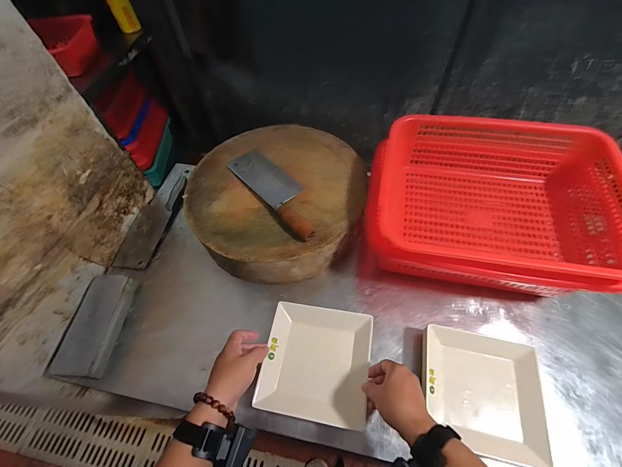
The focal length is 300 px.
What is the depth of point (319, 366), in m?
0.52
